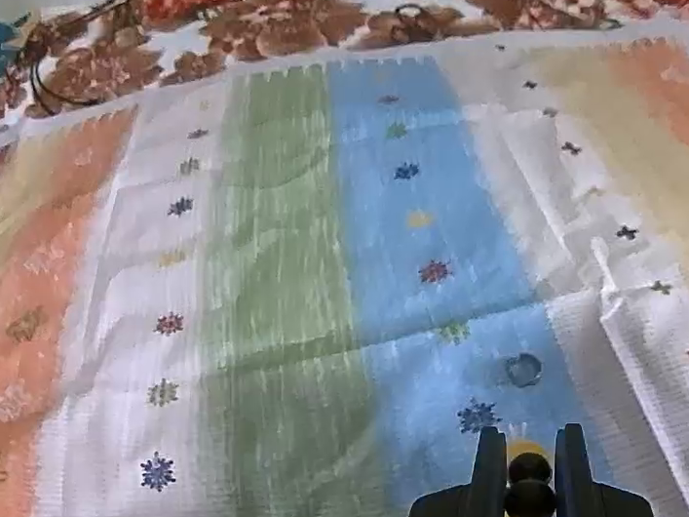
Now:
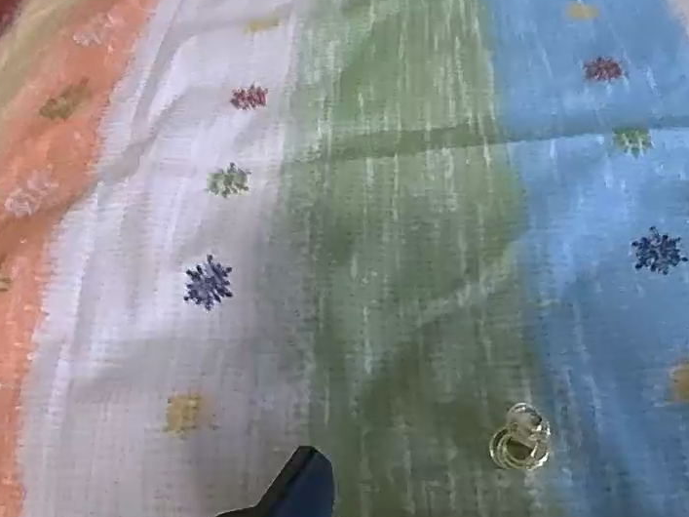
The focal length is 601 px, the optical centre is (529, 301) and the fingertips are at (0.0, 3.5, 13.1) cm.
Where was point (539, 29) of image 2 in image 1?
[385, 241]
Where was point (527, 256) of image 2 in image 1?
[381, 433]
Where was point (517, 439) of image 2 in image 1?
out of view
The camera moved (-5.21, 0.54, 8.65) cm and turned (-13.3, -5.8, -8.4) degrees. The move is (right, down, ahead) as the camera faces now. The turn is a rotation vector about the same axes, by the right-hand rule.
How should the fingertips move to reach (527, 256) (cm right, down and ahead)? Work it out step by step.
In image 1: (381, 433)
Lens distortion: too large to triangulate
Depth by eye ≈ 24.2 cm
Right of the camera = (x - centre x) · depth / focal length = (527 - 529) · 24.2 / 601 = -0.1 cm
Down from the camera = (y - centre y) · depth / focal length = (256 - 301) · 24.2 / 601 = -1.8 cm
From the fingertips = (right, down, depth) - fingertips = (-0.1, -1.8, 24.2) - (0.0, 3.5, 13.1) = (-0.1, -5.3, 11.1) cm
Between the fingers? no
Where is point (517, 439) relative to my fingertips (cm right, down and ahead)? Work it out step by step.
In image 1: out of view, so can't triangulate
Depth by eye ≈ 20.4 cm
Right of the camera = (x - centre x) · depth / focal length = (517 - 529) · 20.4 / 601 = -0.4 cm
Down from the camera = (y - centre y) · depth / focal length = (439 - 301) · 20.4 / 601 = 4.7 cm
From the fingertips = (right, down, depth) - fingertips = (-0.4, 4.7, 20.4) - (0.0, 3.5, 13.1) = (-0.4, 1.2, 7.3) cm
Between the fingers? no
